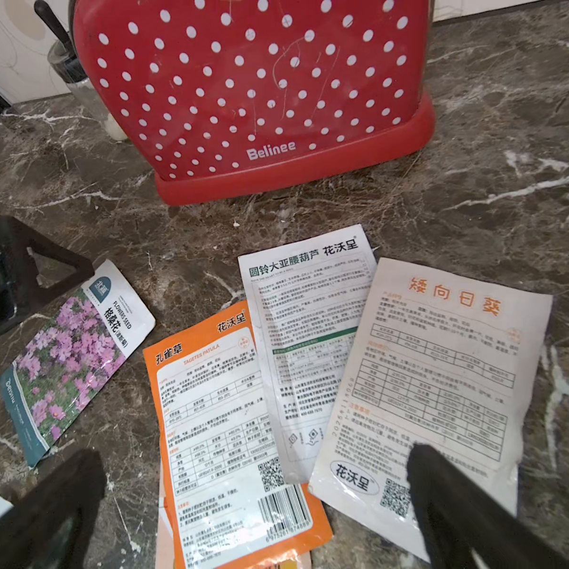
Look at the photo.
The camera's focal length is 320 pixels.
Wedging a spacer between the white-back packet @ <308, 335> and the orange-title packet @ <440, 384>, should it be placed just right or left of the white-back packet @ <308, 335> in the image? Right.
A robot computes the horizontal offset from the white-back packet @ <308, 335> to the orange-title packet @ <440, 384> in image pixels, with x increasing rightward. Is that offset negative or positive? Positive.
